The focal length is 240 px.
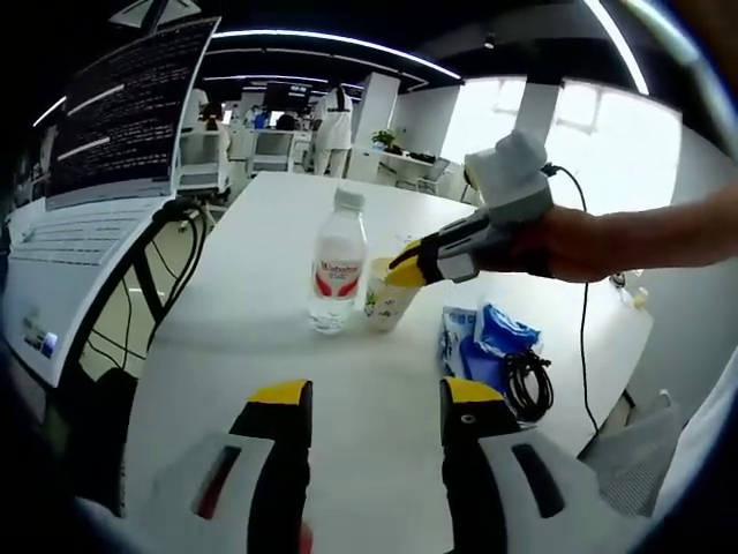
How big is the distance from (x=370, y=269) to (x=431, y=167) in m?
3.447

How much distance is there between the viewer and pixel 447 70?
333.3 cm

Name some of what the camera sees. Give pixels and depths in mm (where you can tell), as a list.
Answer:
- blue packet (486, 341): 314 mm
- coiled black cable (527, 380)
- water bottle (338, 263)
- white table (358, 404): 228 mm

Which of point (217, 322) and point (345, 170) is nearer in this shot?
point (217, 322)

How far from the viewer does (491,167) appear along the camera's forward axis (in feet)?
0.544

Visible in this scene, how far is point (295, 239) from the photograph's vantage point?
1.582 feet

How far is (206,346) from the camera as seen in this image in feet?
0.745

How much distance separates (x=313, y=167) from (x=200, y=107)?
155.4cm

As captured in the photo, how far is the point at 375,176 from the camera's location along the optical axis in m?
3.245

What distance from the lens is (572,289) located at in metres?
0.674

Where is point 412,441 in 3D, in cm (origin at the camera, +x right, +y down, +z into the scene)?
(3.6, 16.7, 20.2)

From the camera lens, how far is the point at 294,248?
44.9 cm

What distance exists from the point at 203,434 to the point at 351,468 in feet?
0.467

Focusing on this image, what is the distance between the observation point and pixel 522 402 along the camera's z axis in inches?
9.45

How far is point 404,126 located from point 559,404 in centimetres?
680.4

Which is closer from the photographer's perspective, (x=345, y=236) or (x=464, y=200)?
(x=345, y=236)

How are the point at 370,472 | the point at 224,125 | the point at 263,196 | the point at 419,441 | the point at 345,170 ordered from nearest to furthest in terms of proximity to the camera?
the point at 370,472 → the point at 419,441 → the point at 263,196 → the point at 224,125 → the point at 345,170

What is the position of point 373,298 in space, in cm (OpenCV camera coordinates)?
(-0.4, 2.8, 30.2)
